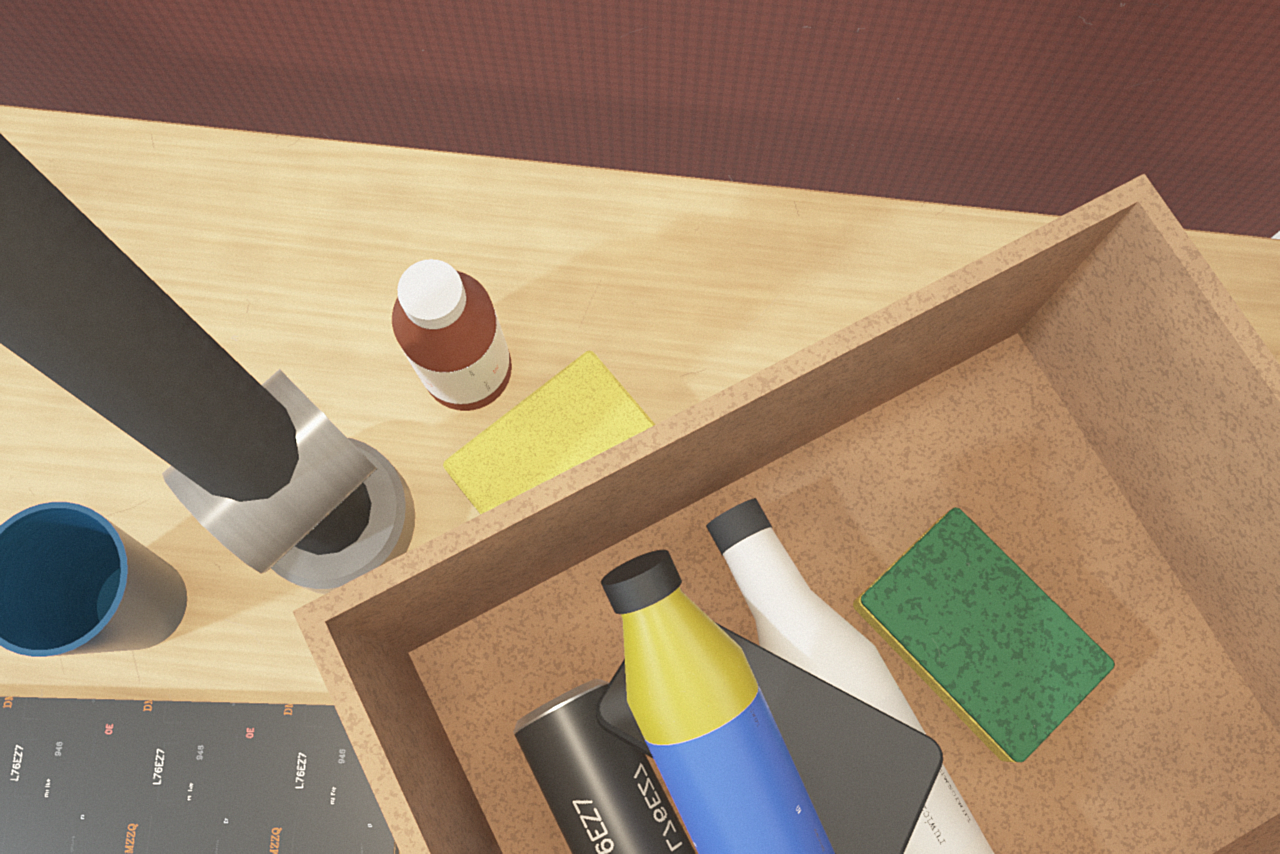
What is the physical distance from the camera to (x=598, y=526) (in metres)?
0.558

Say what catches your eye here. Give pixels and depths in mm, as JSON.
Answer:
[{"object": "bottle", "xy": [707, 720], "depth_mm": 447}, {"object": "cup", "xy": [81, 585], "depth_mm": 605}]

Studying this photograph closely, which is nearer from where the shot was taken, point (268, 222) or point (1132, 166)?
point (268, 222)

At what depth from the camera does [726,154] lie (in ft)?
3.331

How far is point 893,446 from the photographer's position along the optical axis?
0.642m

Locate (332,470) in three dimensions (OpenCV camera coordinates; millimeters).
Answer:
(-132, 19, 498)

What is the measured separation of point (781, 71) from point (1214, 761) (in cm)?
55.8

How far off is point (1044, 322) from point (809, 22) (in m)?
0.317

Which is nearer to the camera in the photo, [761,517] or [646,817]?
[646,817]

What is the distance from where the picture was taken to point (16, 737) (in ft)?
1.941

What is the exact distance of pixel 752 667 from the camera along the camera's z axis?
0.547 meters

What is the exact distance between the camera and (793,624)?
56.8cm

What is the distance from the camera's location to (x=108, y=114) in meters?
1.079

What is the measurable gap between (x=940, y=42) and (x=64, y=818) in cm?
72.8

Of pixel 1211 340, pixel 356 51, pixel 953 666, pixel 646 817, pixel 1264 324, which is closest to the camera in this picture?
pixel 1211 340

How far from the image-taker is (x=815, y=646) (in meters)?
0.560

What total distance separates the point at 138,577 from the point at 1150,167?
0.822 m

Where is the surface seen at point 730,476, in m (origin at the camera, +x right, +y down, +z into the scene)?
(0.048, 0.026, 0.616)
